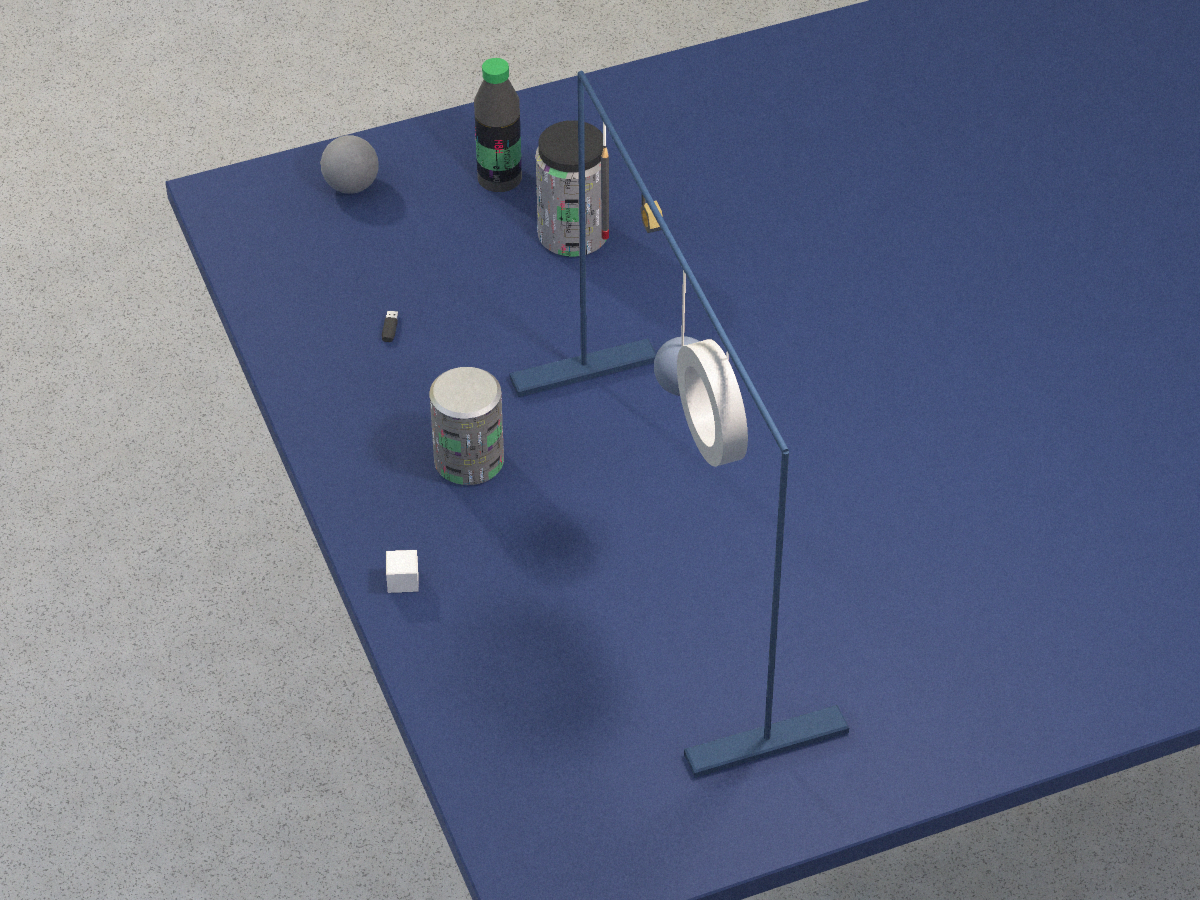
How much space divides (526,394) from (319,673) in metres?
0.93

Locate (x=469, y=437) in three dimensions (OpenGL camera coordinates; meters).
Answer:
(-0.134, 0.013, -2.943)

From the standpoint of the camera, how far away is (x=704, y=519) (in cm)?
296.8

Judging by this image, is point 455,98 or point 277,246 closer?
point 277,246

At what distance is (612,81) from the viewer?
11.306ft

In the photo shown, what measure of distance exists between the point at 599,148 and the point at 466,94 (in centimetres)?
160.2

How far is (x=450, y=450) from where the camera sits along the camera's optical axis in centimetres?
296.3

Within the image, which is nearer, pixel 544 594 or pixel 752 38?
pixel 544 594

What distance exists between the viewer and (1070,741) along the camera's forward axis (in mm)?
2772

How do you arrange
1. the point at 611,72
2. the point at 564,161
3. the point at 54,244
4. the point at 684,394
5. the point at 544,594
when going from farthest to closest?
the point at 54,244 > the point at 611,72 > the point at 564,161 > the point at 544,594 > the point at 684,394

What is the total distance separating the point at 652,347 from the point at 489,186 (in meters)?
0.33

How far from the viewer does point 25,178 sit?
4.58 m

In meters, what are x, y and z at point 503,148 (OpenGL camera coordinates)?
(-0.110, 0.344, -3.264)

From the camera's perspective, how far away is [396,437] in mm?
3049

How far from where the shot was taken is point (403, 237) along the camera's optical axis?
10.698 feet

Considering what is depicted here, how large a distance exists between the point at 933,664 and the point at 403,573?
0.54m

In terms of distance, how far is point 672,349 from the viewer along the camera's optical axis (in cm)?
269.8
